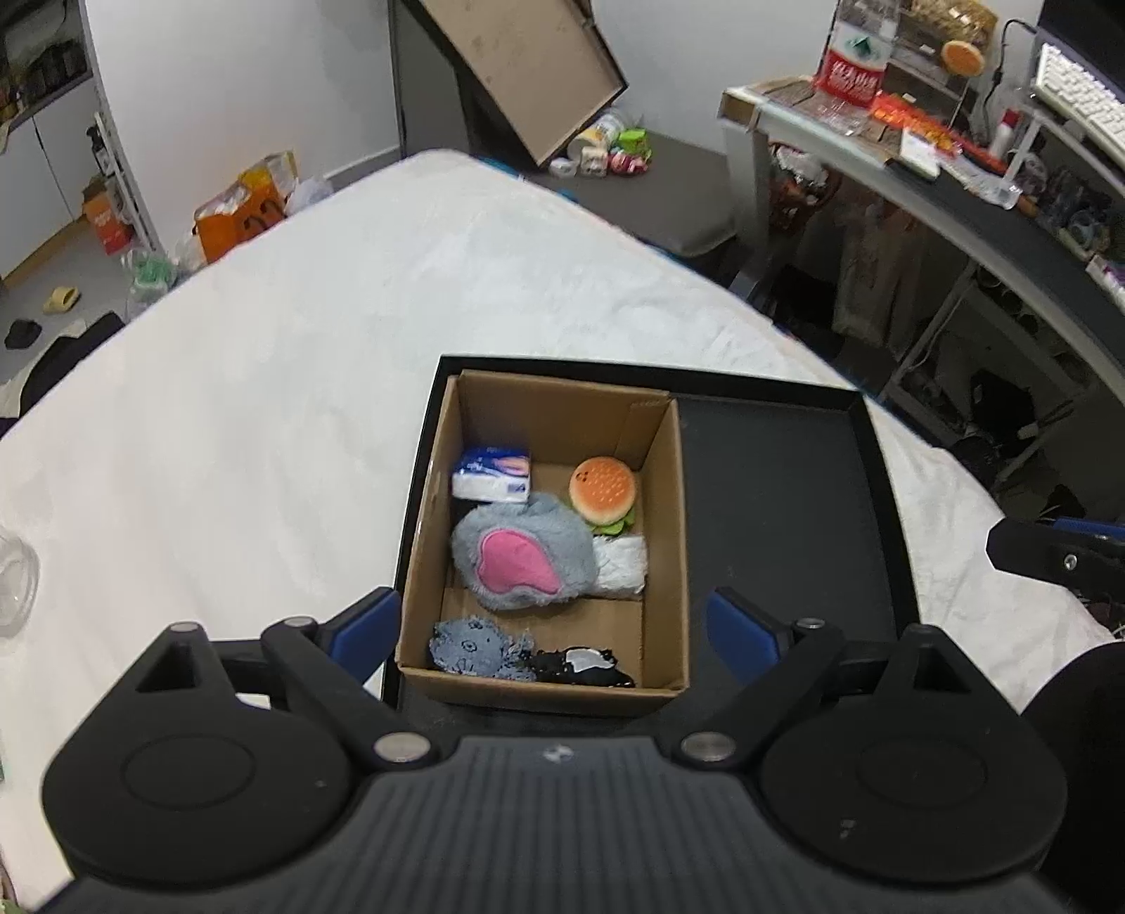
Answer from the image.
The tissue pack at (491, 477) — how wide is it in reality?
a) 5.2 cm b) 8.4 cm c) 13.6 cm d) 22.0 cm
a
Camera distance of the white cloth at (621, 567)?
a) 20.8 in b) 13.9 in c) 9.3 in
b
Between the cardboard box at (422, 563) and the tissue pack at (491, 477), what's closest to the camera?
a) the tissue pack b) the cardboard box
b
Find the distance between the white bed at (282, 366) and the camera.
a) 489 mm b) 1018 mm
a
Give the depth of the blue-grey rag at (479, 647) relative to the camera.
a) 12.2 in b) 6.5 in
a
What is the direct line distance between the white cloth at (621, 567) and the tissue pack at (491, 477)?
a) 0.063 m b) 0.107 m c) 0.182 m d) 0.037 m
b
